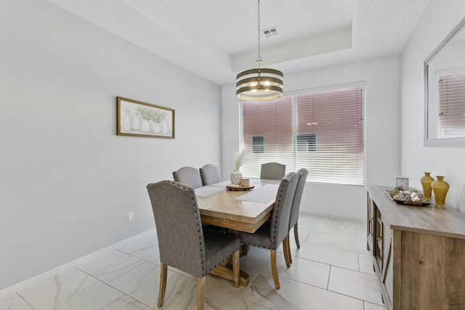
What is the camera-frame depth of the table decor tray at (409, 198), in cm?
162.6
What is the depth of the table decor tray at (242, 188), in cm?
250.6
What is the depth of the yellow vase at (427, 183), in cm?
177.3
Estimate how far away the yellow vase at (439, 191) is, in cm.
157.8
